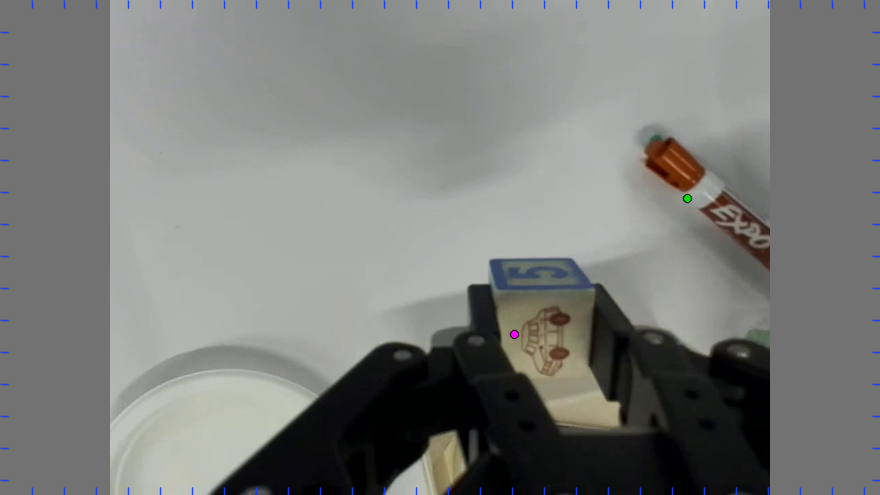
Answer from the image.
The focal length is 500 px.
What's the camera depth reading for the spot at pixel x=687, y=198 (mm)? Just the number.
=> 249
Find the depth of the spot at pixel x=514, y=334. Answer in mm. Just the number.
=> 149
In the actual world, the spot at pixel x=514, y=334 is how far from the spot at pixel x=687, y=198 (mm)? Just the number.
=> 151
